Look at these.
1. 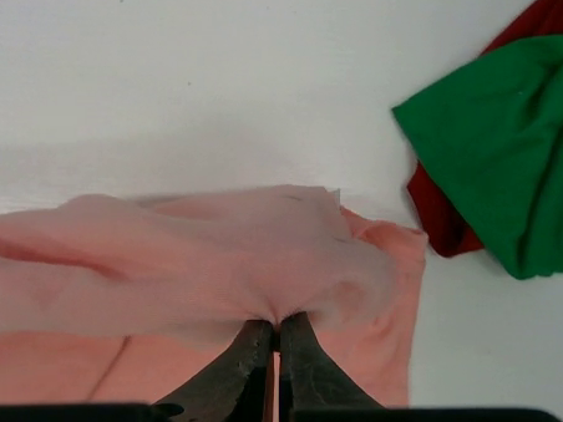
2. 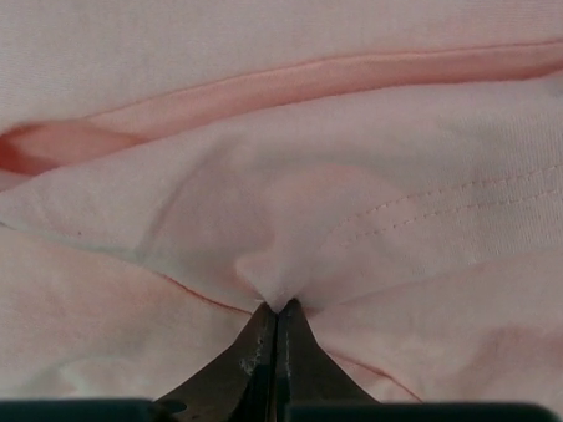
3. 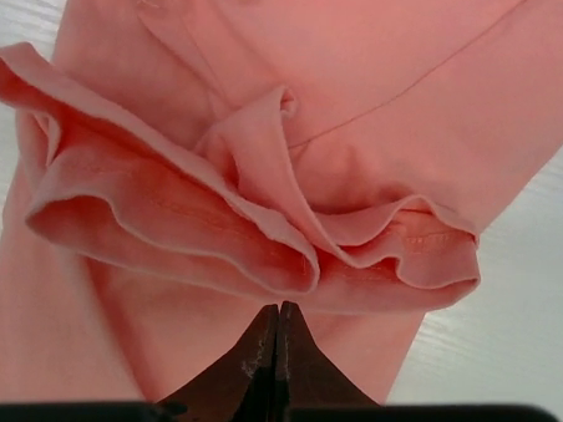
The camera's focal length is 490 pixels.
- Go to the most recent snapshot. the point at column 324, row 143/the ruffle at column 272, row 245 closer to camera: ruffle at column 272, row 245
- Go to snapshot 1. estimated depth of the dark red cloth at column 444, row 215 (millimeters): 343
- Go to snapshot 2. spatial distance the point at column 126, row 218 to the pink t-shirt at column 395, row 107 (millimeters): 80
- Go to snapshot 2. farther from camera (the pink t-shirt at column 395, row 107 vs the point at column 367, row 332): point at column 367, row 332
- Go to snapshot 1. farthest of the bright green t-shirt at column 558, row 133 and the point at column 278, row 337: bright green t-shirt at column 558, row 133
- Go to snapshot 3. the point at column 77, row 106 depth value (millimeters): 144
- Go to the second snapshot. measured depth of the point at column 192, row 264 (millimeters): 150
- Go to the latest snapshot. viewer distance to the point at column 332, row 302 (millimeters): 160
